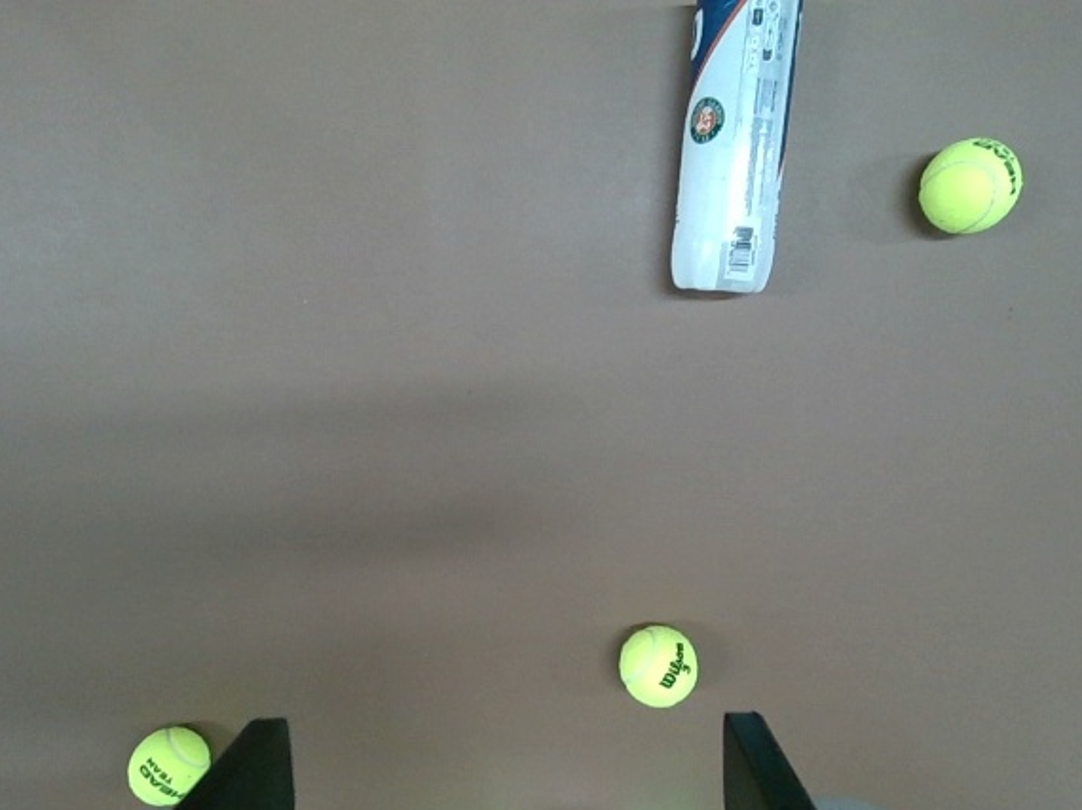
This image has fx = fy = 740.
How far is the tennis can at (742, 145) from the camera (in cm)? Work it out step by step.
Physical span ≈ 7.2 cm
Opposite edges: (682, 140), (784, 150)
Span in pixels = √((784 − 682)² + (150 − 140)²) = 102 px
Distance = focal length × physical span / span in pixels = 740 × 7.2 / 102 = 52.2 cm
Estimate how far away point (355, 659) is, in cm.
68.5
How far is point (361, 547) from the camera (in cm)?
65.8
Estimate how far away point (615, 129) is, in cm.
57.0
